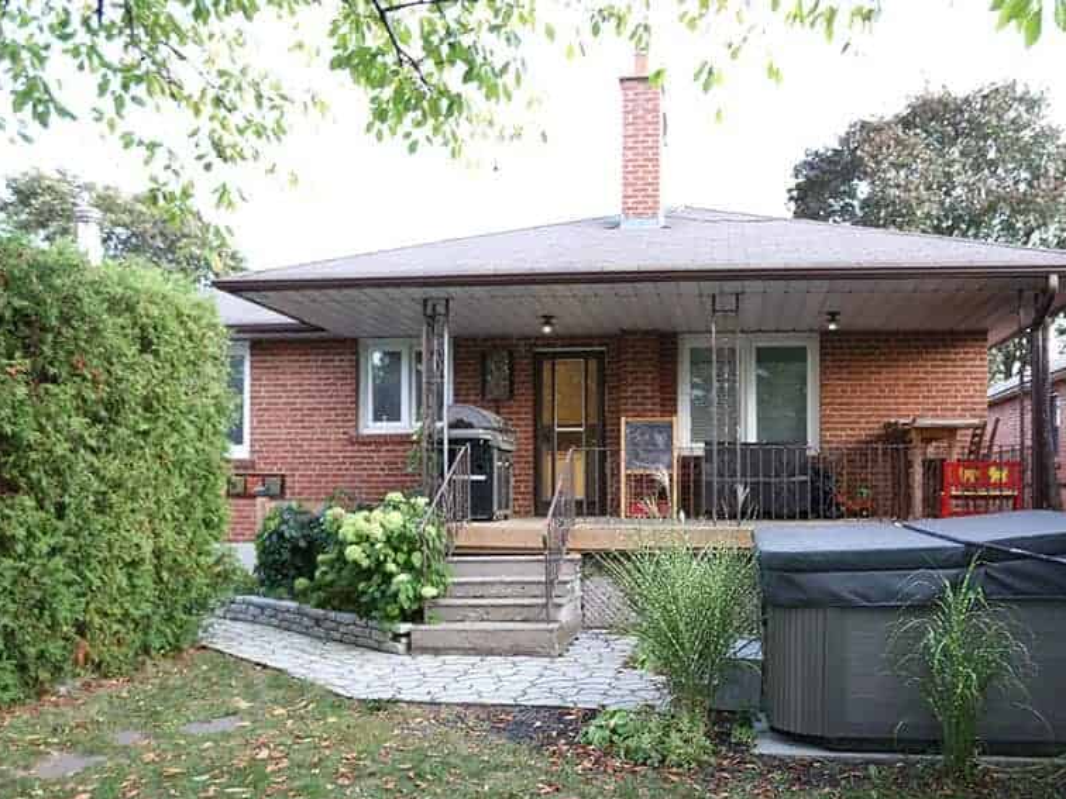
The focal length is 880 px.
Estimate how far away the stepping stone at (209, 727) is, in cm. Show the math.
Edge pixels: (181, 732), (246, 721)
Real size ≈ 33.9 cm
Apparent size = √((246 - 181)² + (732 - 721)²) = 66 px
Distance = focal length · real size / apparent size = 880 · 33.9 / 66 = 452.0 cm
